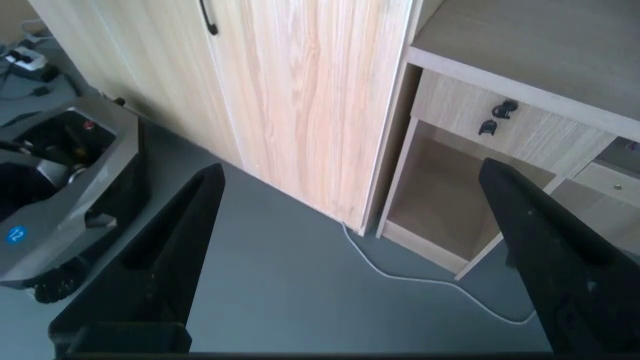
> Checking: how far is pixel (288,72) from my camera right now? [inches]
Approximately 25.3 inches.
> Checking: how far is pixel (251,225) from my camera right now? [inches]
Approximately 40.8 inches.
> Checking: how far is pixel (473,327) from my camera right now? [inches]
Approximately 35.8 inches.
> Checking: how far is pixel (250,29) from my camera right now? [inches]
Approximately 23.9 inches.
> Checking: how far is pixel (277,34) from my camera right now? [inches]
Approximately 23.1 inches.
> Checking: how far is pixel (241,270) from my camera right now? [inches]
Approximately 37.6 inches.
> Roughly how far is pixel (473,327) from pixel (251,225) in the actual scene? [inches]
Approximately 27.6 inches.
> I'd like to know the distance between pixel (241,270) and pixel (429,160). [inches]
Approximately 26.4 inches.
